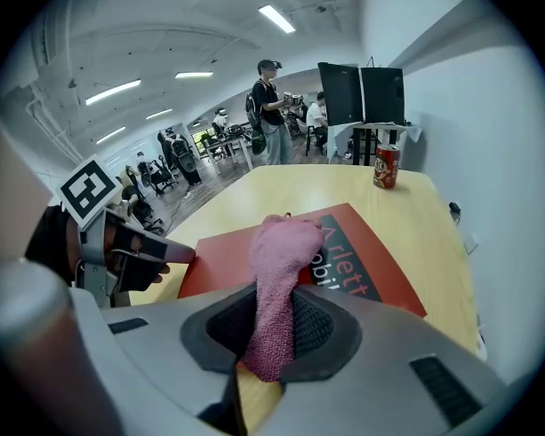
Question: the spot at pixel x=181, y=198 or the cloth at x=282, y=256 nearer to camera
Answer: The cloth at x=282, y=256.

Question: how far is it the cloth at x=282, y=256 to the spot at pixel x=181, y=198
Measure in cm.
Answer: About 345cm.

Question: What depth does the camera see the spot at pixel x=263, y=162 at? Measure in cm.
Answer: About 306cm.

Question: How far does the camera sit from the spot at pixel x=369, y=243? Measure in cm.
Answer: About 13cm.

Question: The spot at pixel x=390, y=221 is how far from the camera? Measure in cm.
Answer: About 18cm.

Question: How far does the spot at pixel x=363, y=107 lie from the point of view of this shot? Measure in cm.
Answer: About 80cm.

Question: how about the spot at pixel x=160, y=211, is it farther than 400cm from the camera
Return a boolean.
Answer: False

